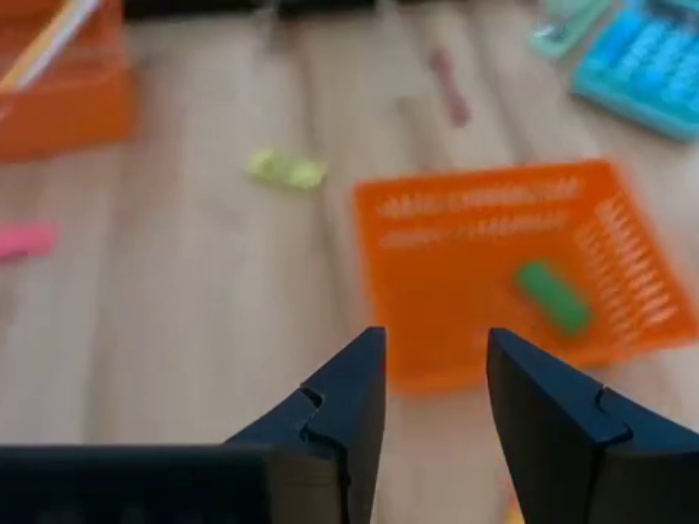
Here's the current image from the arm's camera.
(1) From end to end, how long is the green eraser at (551, 296)? Use a full sentence.
Solution: Lengthwise, the green eraser at (551, 296) comes in at around 5 cm.
